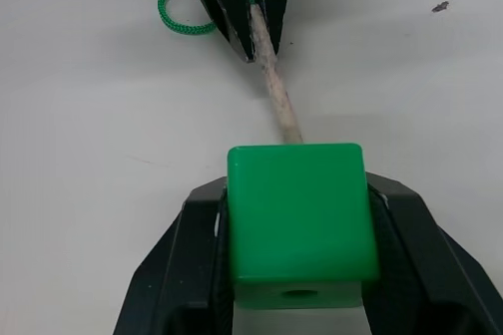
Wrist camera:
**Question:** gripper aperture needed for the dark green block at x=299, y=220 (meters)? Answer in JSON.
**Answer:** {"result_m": 0.027}

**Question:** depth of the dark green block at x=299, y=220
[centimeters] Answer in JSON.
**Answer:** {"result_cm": 7.3}

